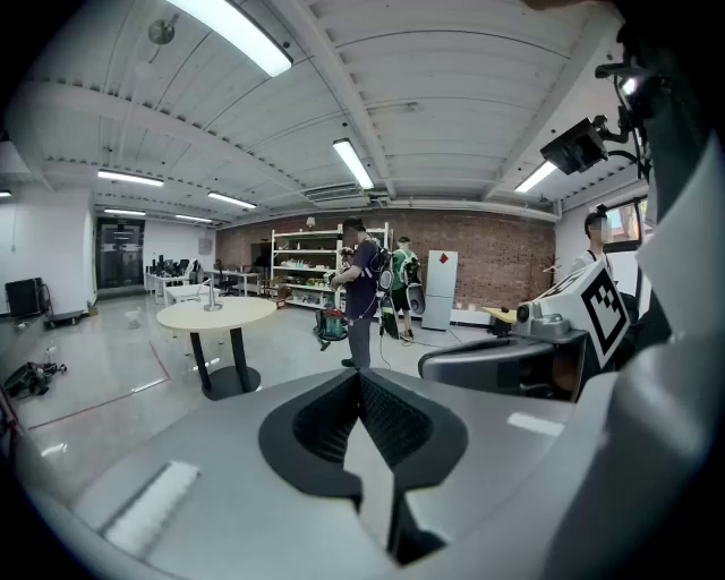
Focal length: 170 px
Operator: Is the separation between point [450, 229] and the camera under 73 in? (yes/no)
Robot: No
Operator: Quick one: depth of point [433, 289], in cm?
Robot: 346.3 cm
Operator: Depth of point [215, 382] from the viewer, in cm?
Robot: 130.5 cm
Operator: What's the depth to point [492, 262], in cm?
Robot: 344.9 cm
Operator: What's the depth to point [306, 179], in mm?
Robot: 3514 mm
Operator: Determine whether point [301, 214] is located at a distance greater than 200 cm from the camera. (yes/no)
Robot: Yes
